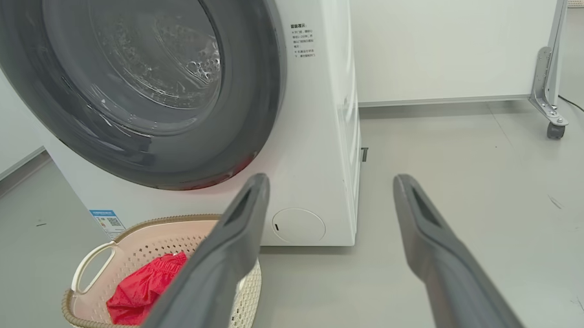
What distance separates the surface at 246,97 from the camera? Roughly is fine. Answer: ~45 centimetres
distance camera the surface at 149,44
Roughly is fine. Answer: ~53 centimetres
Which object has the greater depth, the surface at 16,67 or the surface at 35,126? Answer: the surface at 35,126
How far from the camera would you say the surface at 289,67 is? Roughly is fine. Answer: ~46 centimetres
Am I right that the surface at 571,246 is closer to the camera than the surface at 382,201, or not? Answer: yes
